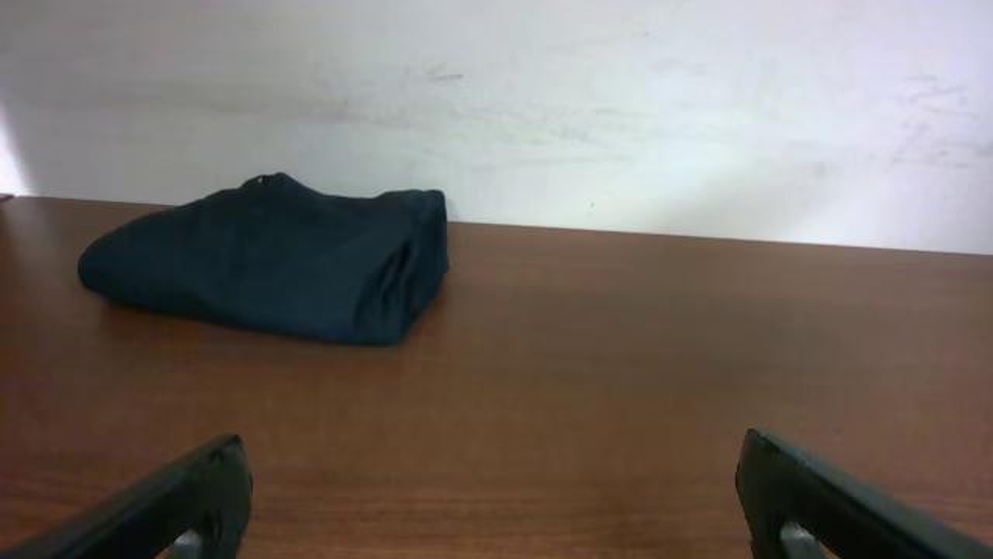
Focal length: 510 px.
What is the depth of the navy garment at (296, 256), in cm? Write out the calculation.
Actual size ≈ 28.2 cm
Edges: (106, 235), (444, 273)
Apparent size = √((444 − 106)² + (273 − 235)²) = 340 px
Depth = focal length × actual size ÷ apparent size = 510 × 28.2 ÷ 340 = 42.3 cm
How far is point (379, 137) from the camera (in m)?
0.582
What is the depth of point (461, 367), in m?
0.385
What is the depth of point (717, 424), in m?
0.348
